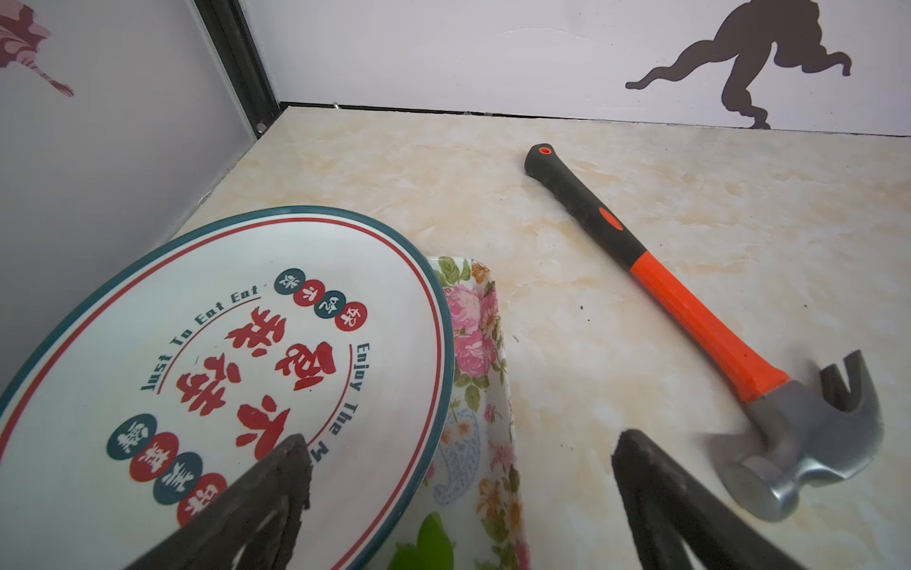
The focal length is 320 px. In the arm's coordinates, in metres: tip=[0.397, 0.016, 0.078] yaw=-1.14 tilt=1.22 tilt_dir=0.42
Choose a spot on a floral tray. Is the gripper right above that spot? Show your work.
Floral tray: at (460, 527)
Where the gripper would land: (456, 493)
Error right in the picture ≈ 0.002 m
Error up in the picture ≈ -0.011 m
Picture right, in the arm's axes = (cos(yaw), sin(yaw)) = (cos(-1.14), sin(-1.14)) = (0.418, -0.909)
Picture up, in the arm's axes = (-sin(yaw), cos(yaw)) = (0.909, 0.418)
Move = error right · picture right + error up · picture up = 0.002 · (0.418, -0.909) + (-0.011) · (0.909, 0.418) = (-0.009, -0.006) m
New position = tip + move = (0.397, 0.016) + (-0.009, -0.006) = (0.388, 0.010) m
Length of the move = √((-0.009)² + (-0.006)²) = 0.011 m
Lined up (within 0.02 m)? 0.011 < 0.02, so yes
